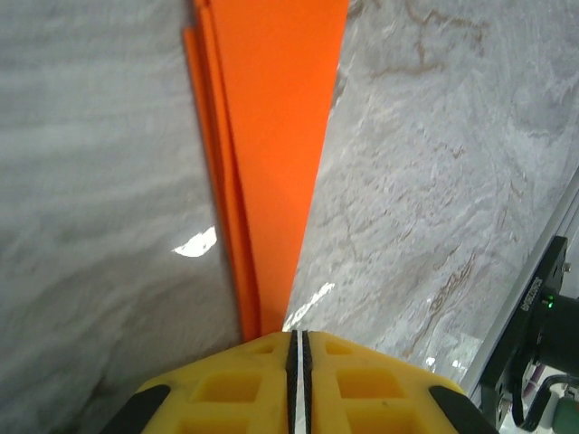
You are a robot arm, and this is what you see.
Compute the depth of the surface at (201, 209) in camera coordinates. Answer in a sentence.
The surface at (201, 209) sits 2.8 in from the camera.
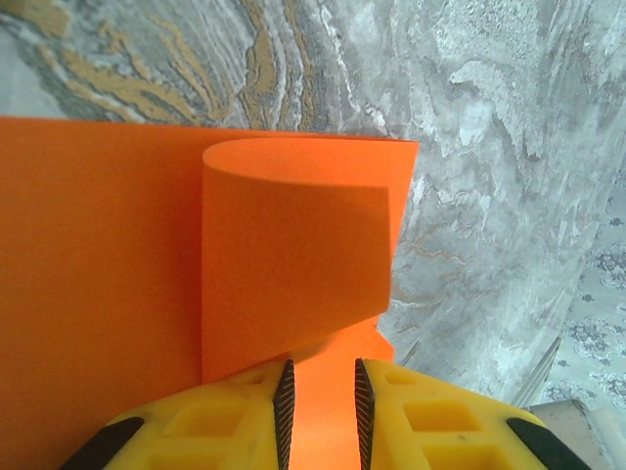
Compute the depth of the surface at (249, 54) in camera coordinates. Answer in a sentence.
The surface at (249, 54) sits 2.4 in from the camera.
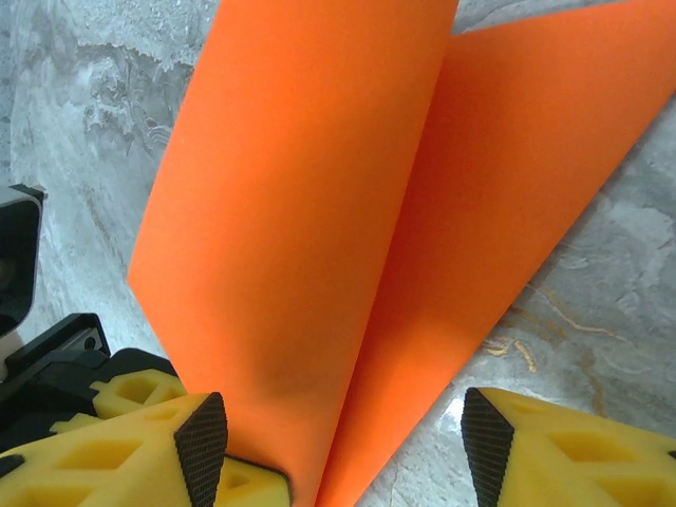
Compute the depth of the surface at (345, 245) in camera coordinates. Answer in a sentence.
The surface at (345, 245) sits 3.6 in from the camera.
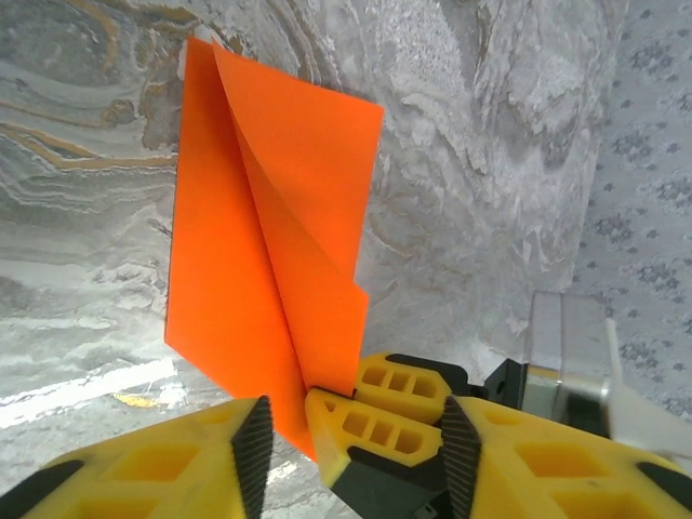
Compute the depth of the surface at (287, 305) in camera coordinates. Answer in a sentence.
The surface at (287, 305) sits 6.7 in from the camera.
